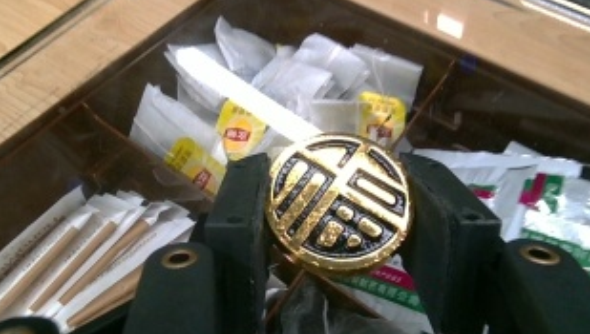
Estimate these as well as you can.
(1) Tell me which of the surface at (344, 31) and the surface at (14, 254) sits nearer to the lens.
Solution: the surface at (14, 254)
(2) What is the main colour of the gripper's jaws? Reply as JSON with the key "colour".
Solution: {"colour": "black"}
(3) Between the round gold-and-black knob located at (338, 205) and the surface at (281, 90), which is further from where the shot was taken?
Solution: the surface at (281, 90)
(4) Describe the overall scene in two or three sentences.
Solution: A black gripper is in front of a dark box with divided compartments, and a round metallic piece with a raised character design is between its jaws. The compartments hold tea bags with tags, thin paper-wrapped items and other small packets. The box rests on a wood-look surface.
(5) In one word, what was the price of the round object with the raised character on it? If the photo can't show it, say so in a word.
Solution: Unknown
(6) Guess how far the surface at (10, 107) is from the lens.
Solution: 260 millimeters
